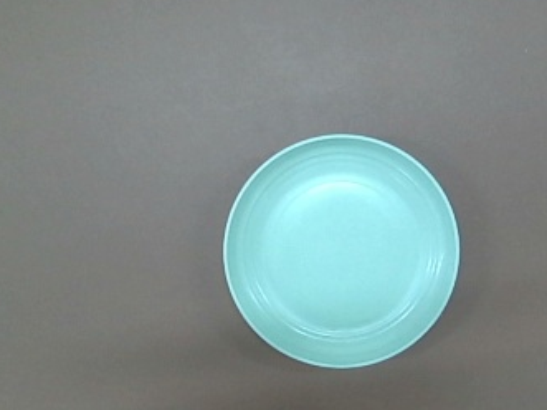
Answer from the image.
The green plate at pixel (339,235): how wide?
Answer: 19.5 centimeters.
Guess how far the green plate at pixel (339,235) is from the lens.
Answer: 55.6 centimeters.
